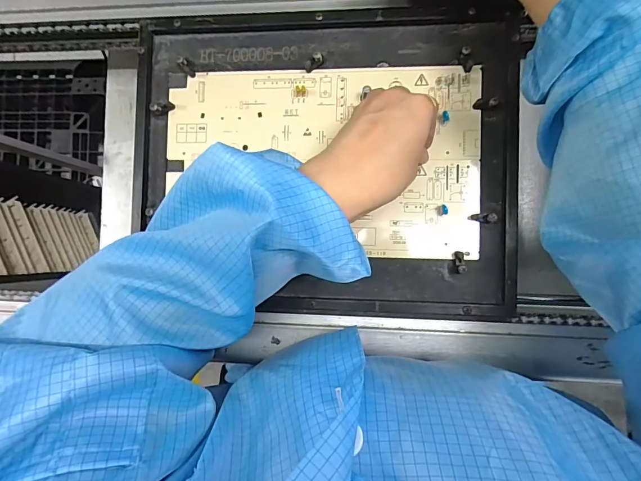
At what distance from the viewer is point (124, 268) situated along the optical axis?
24.5 cm

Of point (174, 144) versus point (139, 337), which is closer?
point (139, 337)

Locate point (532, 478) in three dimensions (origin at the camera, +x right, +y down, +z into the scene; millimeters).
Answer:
(92, 103, 167)

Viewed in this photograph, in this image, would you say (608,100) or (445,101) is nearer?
(608,100)

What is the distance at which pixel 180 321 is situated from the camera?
252mm

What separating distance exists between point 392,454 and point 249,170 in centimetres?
17.7

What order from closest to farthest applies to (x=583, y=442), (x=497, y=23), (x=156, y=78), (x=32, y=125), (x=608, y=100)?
(x=583, y=442) < (x=608, y=100) < (x=497, y=23) < (x=156, y=78) < (x=32, y=125)

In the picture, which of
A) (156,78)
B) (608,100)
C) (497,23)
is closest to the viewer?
(608,100)

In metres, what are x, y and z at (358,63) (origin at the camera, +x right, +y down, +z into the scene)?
(0.035, -0.163, 0.356)

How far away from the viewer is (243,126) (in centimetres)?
36.7

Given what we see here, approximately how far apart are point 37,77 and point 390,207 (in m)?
1.077

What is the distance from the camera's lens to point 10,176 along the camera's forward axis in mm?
783

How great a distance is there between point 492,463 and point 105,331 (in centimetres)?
21.7

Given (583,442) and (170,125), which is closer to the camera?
(583,442)

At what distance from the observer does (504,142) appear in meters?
0.337

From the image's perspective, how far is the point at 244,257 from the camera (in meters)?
0.219

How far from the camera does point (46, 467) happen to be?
0.192m

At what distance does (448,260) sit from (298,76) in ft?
0.714

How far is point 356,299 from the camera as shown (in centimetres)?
34.9

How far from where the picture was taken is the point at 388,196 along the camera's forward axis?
0.268 m

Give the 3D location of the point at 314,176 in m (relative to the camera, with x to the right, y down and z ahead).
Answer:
(-0.004, -0.042, 0.255)

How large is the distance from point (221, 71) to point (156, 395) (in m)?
0.290

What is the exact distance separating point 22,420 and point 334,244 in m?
0.183
